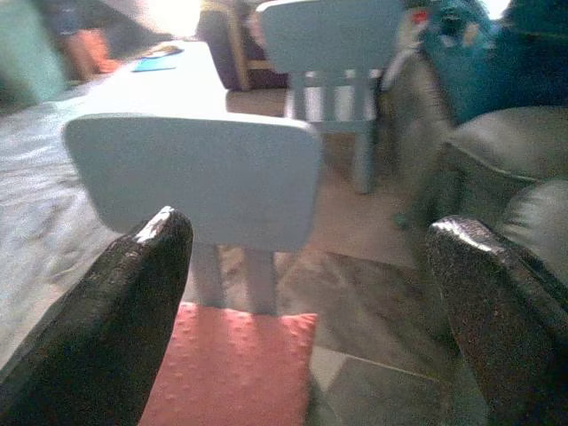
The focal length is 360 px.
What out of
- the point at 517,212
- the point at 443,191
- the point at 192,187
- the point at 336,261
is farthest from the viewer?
the point at 336,261

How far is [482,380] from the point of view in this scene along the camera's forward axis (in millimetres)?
78

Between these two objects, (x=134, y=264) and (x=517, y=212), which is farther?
(x=517, y=212)

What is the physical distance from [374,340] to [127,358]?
93.5 cm

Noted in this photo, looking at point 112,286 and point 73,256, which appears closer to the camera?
point 112,286

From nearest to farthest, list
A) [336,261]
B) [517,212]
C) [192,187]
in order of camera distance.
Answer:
[517,212], [192,187], [336,261]

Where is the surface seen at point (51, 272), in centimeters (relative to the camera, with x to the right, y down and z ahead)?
(-76.4, 21.5, 117.6)

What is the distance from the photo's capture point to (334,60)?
3.362 feet

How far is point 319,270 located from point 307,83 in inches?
22.27

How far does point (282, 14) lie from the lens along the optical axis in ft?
3.093

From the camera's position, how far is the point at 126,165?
512mm

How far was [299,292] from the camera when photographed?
1.030m

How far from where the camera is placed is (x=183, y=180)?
502 mm

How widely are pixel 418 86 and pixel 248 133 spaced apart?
0.711 m

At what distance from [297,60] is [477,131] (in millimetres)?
615

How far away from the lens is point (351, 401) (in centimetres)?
81.7

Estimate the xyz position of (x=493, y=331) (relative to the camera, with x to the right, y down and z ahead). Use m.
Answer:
(0.043, 0.026, 0.073)

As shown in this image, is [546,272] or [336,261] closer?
[546,272]

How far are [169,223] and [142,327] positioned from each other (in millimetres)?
26

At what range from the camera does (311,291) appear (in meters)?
1.030

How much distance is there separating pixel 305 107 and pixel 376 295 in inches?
24.12

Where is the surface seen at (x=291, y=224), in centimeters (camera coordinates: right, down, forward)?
(1.0, 2.5, 50.1)

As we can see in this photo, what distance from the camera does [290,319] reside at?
564 mm
